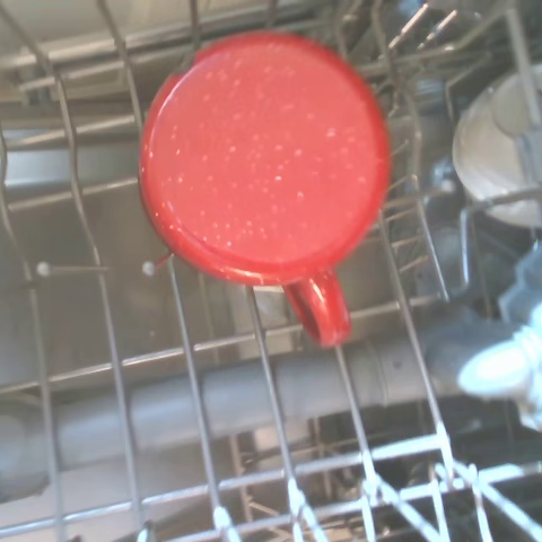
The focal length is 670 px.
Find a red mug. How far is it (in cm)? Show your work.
Location: (265, 147)
Edge pixels: (233, 281), (297, 37)
Span in pixels = √((297 − 233)² + (281 − 37)²) = 252 px
Actual span ≈ 8.1 cm
Depth = focal length × actual span / span in pixels = 670 × 8.1 / 252 = 21.5 cm
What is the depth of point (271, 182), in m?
0.22
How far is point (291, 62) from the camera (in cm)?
21.8
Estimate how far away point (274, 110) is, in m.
0.22
